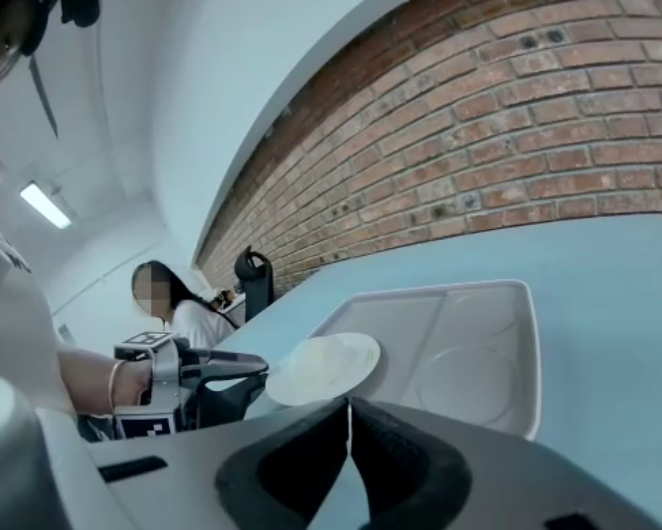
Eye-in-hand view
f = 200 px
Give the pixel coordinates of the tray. (476, 334)
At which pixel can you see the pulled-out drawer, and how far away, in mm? I'd need a view that shows the pulled-out drawer, and this one doesn't.
